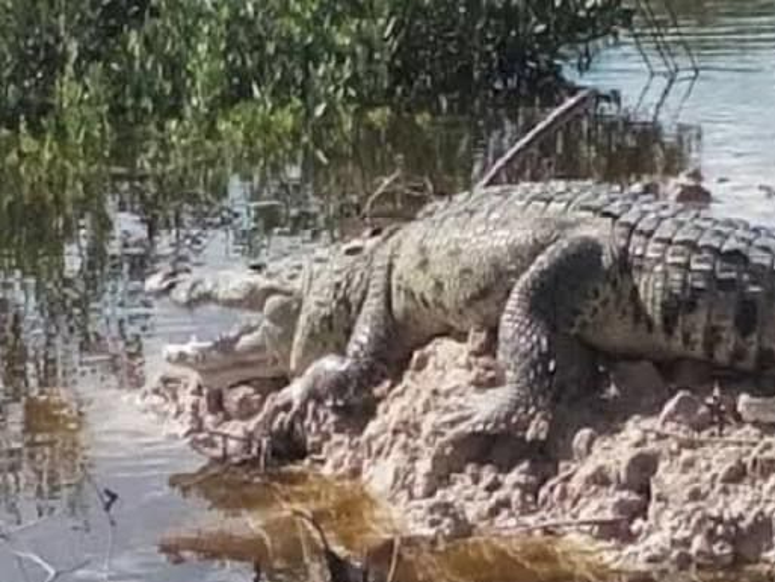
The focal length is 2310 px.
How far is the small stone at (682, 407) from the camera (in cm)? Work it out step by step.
Endpoints: (658, 416), (712, 416)
True size ~ 17.2 cm
Apparent size = 712 - 658 = 54 px
Distance = focal length * true size / apparent size = 2310 * 17.2 / 54 = 735.8 cm
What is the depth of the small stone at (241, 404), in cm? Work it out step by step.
Endpoints: (223, 401), (264, 401)
True size ~ 15.3 cm
Apparent size = 264 - 223 = 41 px
Distance = focal length * true size / apparent size = 2310 * 15.3 / 41 = 862.0 cm
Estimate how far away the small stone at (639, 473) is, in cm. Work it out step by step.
Endpoints: (647, 449), (630, 490)
True size ~ 13.6 cm
Apparent size = sqrt((647 - 630)**2 + (490 - 449)**2) = 44 px
Distance = focal length * true size / apparent size = 2310 * 13.6 / 44 = 714.0 cm
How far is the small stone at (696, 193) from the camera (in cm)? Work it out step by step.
Endpoints: (674, 193), (713, 196)
True size ~ 21.1 cm
Apparent size = sqrt((713 - 674)**2 + (196 - 193)**2) = 39 px
Distance = focal length * true size / apparent size = 2310 * 21.1 / 39 = 1249.8 cm
